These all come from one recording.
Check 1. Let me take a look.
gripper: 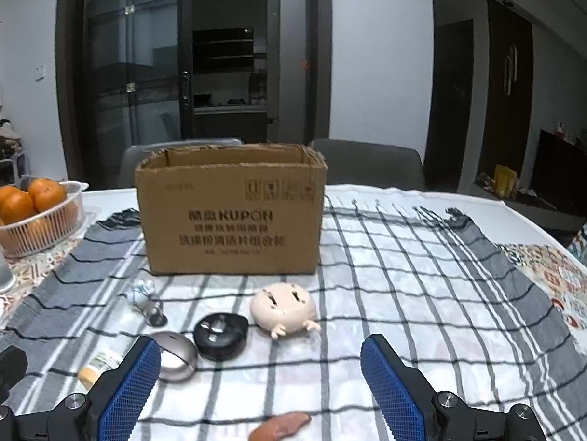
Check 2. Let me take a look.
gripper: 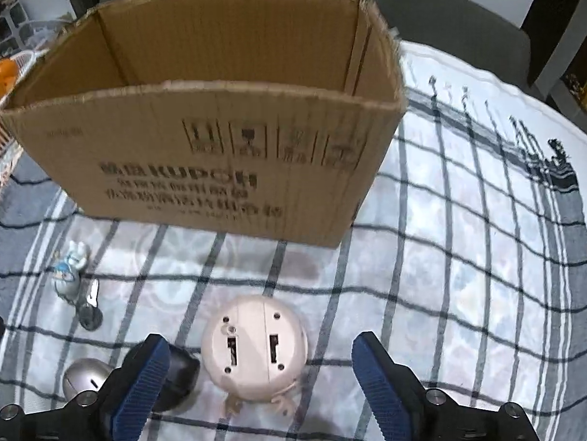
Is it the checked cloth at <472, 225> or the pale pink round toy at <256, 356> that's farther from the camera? checked cloth
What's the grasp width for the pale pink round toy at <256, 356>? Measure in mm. 69
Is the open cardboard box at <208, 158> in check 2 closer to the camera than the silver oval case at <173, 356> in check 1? yes
